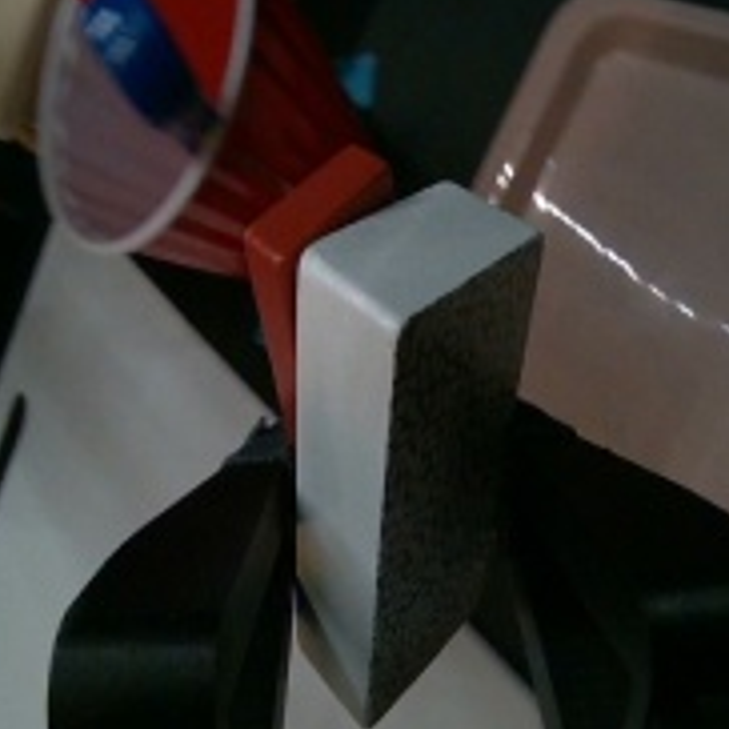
Looking at this photo, what's the depth of the pink plate near (706, 182)? Tell me briefly. -> The depth is 8.1 in.
Find the depth of the spot at pixel (634, 366). Tell me briefly. -> Somewhere near 8.3 in.
Depth reading at the spot at pixel (674, 162)? Tell me briefly. -> I'd say 8.4 in.
Distance of the spot at pixel (702, 346) from the lens? Tell me briefly. -> About 7.9 in from the camera.
What's the camera-distance offset of the spot at pixel (90, 366) beyond the spot at pixel (706, 122)? Tell me briefly. -> That's about 6.1 in.
From the camera, how far is the spot at pixel (82, 430)? Tell me briefly. -> 14.1 in from the camera.
How far from the pink plate near (706, 182) is the spot at pixel (702, 346)? Tell me briefly. -> Roughly 1.6 in.
